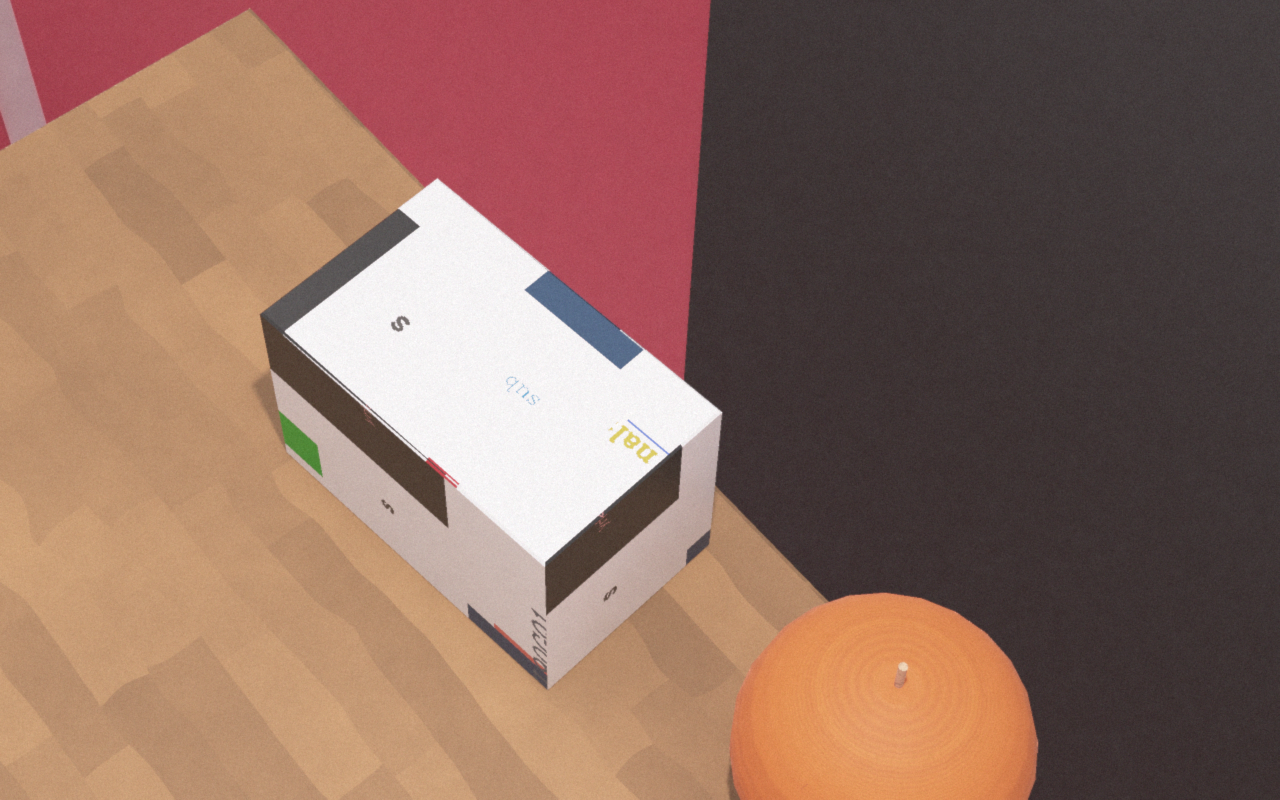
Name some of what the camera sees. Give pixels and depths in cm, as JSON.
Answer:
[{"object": "box", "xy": [494, 429], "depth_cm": 65.6}]

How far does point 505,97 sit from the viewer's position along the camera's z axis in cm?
177.4

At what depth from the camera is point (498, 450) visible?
0.653 meters

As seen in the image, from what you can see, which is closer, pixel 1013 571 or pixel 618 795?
pixel 618 795

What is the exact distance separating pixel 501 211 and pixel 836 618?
3.638 feet

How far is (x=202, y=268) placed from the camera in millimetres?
777

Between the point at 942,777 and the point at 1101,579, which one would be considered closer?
the point at 942,777

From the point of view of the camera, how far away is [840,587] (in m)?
1.317

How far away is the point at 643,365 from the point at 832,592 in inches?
26.77

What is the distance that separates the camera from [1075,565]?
1.087m

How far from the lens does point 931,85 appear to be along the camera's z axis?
37.87 inches

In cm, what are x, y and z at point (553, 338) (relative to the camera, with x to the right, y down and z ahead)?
(-2.4, -1.7, 67.3)

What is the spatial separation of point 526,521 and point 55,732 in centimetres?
15.9

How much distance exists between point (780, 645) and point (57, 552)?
9.04 inches

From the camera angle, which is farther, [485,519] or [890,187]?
[890,187]

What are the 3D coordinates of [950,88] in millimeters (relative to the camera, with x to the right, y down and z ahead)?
(124, -125, 952)

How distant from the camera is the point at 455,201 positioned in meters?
0.698

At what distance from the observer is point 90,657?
701 mm
